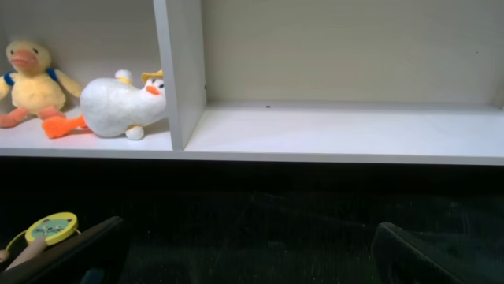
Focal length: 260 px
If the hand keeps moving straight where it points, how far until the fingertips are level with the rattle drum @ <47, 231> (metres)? 0.133 m
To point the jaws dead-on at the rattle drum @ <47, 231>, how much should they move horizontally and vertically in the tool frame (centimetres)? Left: 23.6 cm, down: 15.3 cm
